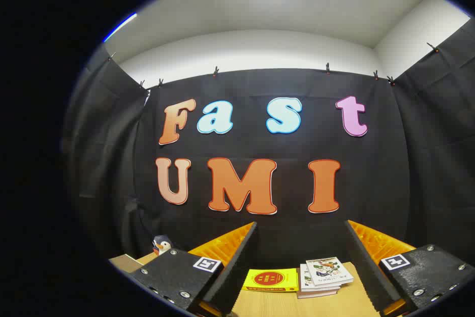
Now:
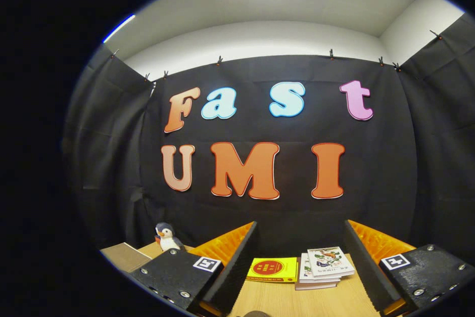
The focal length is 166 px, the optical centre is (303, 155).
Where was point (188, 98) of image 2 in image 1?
[183, 110]
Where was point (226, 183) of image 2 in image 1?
[223, 198]
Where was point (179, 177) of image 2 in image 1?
[175, 191]
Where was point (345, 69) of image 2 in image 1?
[341, 84]
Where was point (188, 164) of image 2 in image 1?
[184, 178]
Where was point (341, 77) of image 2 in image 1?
[337, 92]
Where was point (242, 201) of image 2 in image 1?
[240, 216]
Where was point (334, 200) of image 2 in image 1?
[330, 214]
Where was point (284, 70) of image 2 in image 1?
[281, 85]
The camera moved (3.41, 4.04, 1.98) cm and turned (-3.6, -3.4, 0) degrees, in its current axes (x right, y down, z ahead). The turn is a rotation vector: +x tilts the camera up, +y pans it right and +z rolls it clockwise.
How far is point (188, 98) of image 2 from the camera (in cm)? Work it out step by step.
In image 1: (183, 110)
Lens distortion: too large to triangulate
Estimated depth ~ 88.5 cm
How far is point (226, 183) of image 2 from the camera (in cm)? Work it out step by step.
In image 1: (223, 198)
Lens distortion: too large to triangulate
Estimated depth ~ 80.0 cm
